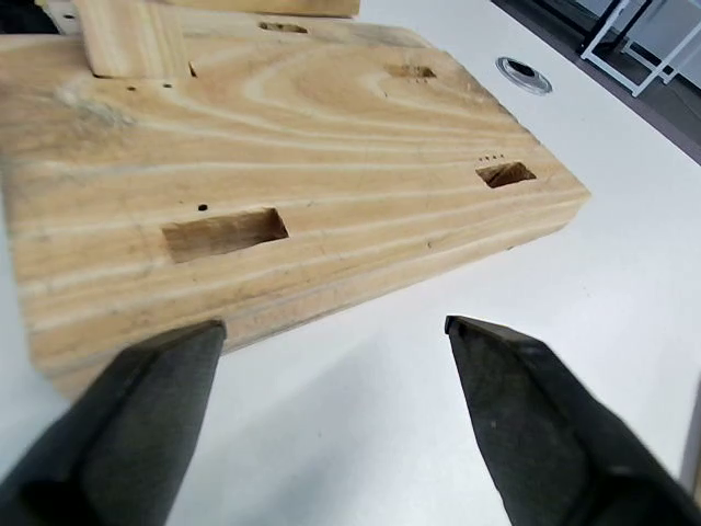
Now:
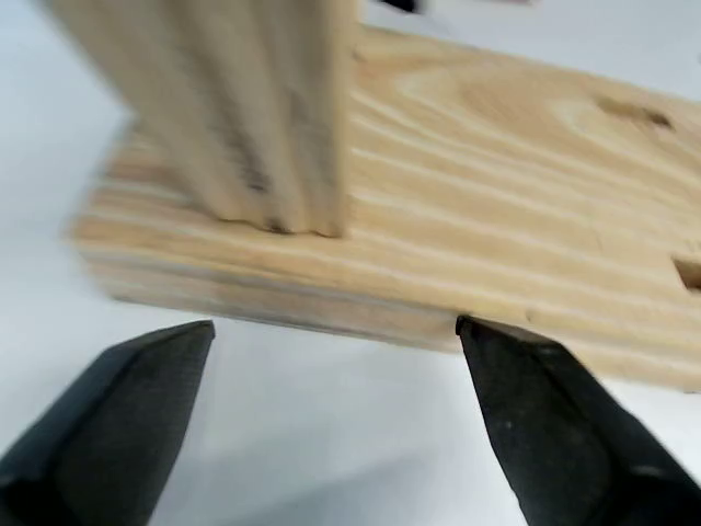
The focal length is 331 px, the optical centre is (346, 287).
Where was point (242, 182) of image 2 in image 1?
moved
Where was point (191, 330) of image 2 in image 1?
on the gripper
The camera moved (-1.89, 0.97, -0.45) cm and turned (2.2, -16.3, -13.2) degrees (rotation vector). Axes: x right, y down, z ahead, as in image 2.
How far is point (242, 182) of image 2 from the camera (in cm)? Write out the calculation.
In image 1: it moved, so can't triangulate
Depth ≈ 8.0 cm
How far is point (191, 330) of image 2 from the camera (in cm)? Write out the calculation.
In image 1: it moves with the camera, so can't triangulate
Depth ≈ 8.3 cm
